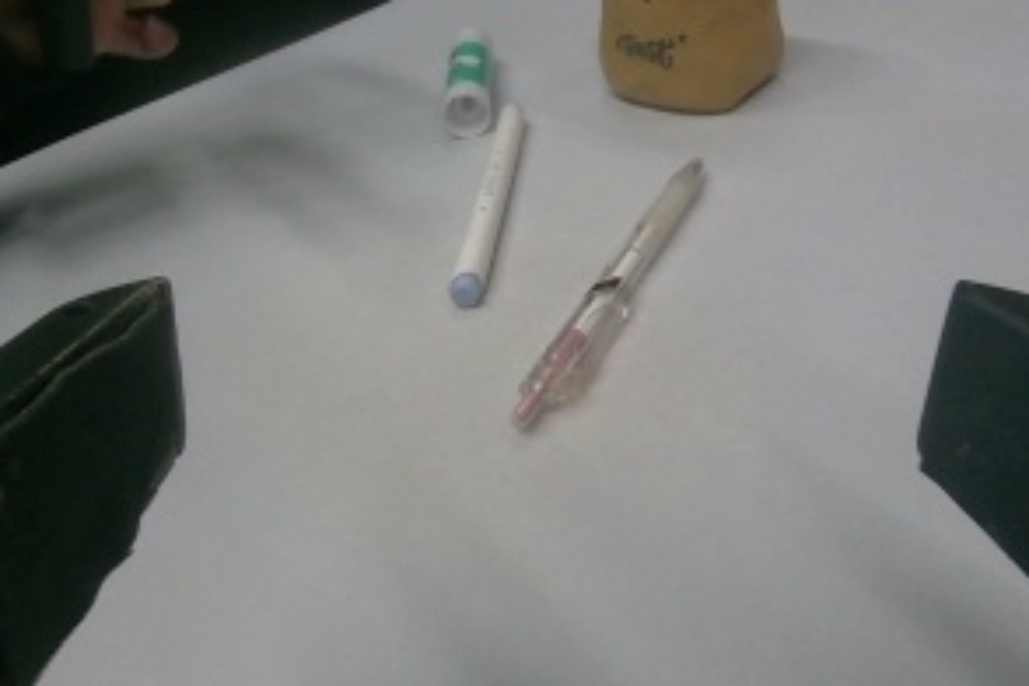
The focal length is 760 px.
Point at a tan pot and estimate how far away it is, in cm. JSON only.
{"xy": [691, 19], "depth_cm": 32.5}
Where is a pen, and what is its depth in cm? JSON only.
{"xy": [568, 362], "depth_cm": 23.3}
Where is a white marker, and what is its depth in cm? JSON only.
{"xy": [470, 274], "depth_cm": 27.5}
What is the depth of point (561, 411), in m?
0.227
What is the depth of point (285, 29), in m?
0.620
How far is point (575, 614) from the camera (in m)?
0.175
